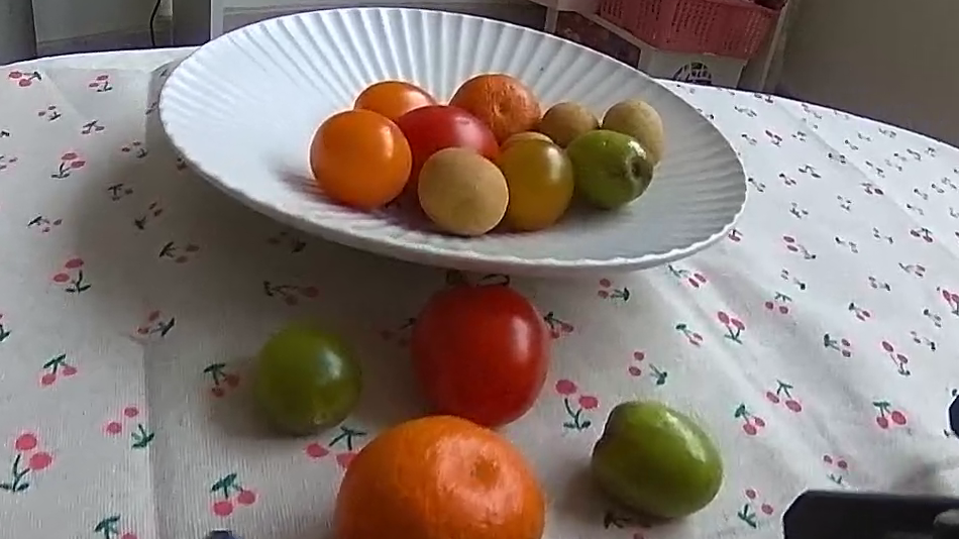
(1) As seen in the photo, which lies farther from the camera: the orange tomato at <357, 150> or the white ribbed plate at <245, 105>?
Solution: The white ribbed plate.
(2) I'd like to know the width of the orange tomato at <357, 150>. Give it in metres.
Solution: Approximately 0.031 metres.
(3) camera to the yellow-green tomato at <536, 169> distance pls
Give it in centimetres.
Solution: Approximately 23.5 centimetres.
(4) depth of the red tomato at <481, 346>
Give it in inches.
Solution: Approximately 7.3 inches.
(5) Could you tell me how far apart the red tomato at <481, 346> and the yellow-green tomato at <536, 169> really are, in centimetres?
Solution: Approximately 8.1 centimetres.
